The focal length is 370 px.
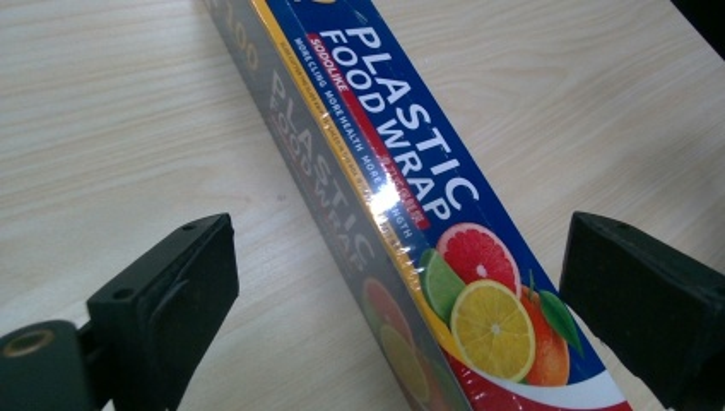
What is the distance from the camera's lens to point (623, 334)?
0.076m

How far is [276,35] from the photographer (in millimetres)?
139

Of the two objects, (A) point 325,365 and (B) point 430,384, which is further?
(A) point 325,365

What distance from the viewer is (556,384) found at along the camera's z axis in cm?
11.9

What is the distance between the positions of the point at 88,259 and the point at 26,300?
0.022m

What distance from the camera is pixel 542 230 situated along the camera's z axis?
0.207m

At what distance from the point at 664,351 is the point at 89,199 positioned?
186mm

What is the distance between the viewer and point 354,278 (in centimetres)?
15.5

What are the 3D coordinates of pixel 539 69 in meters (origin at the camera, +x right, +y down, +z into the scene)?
(0.123, -0.095, 0.258)

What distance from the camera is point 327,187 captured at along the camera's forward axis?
14.5cm

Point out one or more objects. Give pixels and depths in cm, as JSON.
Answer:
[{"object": "box", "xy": [411, 213], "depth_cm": 12.4}]

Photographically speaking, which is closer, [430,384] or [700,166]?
[430,384]

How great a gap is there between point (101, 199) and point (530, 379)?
17.2 cm

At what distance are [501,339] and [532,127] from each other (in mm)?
162

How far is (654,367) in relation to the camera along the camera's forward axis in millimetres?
69

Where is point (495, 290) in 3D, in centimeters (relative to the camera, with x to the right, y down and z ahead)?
(4.4, 2.8, 12.4)

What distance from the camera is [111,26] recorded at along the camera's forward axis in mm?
178
